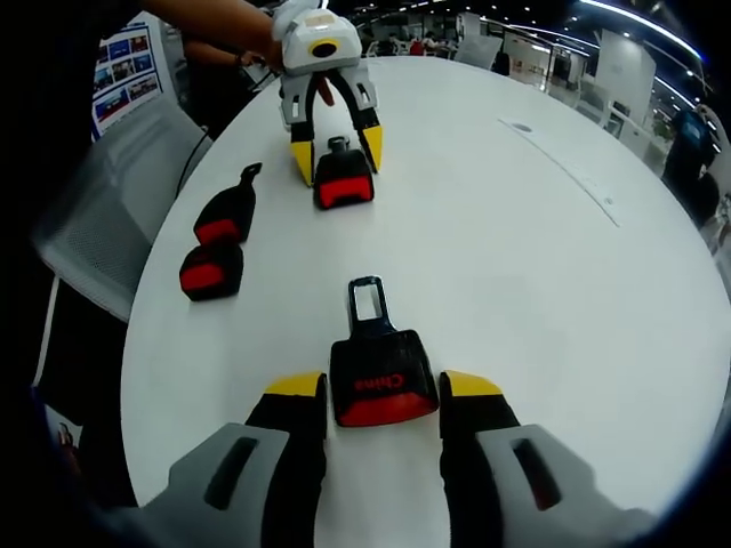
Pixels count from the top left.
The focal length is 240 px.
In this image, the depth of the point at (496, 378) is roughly 0.12 m.
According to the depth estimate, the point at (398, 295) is 0.16 m from the camera.
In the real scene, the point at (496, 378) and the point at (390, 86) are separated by 0.70 m, point to point.
